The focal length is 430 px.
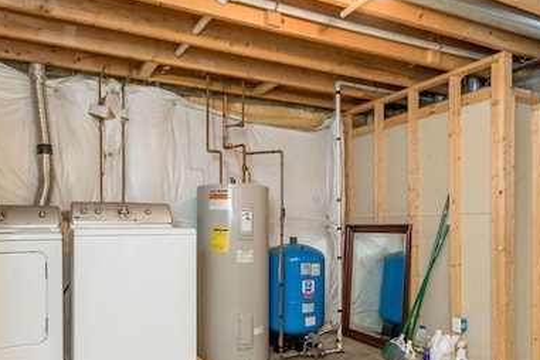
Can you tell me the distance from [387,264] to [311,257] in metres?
0.88

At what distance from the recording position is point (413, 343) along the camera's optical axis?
145 inches

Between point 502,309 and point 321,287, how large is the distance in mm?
1367

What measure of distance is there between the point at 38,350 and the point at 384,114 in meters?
3.84

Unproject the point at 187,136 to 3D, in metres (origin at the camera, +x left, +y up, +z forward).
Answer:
(0.74, 0.38, 3.85)

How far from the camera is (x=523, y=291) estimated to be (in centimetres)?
336

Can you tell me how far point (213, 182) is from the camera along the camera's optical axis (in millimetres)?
3947

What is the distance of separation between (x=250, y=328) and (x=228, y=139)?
1762mm

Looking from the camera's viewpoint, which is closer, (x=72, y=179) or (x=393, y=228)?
(x=72, y=179)

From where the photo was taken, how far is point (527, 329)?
335 cm

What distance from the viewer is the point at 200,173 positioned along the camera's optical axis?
3869mm

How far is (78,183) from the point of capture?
131 inches

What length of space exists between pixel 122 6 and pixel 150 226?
1.39 m

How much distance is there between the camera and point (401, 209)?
4120 mm

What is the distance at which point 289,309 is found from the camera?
3.61 meters

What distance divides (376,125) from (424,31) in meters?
1.21

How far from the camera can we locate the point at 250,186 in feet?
10.9

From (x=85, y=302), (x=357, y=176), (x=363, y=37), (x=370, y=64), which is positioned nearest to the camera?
(x=85, y=302)

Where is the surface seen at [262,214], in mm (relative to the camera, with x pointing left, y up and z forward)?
(61, -280, 3359)

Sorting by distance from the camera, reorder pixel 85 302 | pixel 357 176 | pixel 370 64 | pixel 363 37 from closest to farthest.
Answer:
1. pixel 85 302
2. pixel 363 37
3. pixel 370 64
4. pixel 357 176

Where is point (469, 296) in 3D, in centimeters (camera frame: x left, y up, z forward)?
(-154, -92, 337)

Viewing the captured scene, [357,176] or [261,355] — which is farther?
[357,176]
